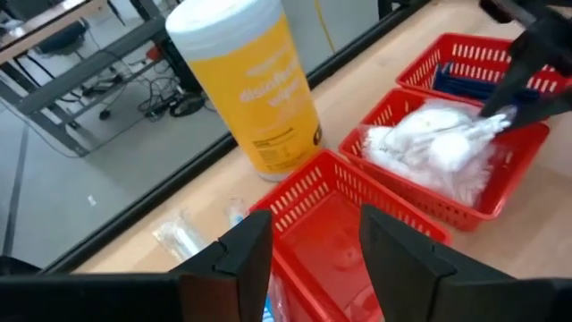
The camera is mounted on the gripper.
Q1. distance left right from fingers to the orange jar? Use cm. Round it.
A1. Roughly 4 centimeters left for the orange jar.

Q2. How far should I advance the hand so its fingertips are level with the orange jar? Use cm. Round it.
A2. Approximately 18 centimeters.

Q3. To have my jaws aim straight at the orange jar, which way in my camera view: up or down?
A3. Head up to aim at the orange jar.

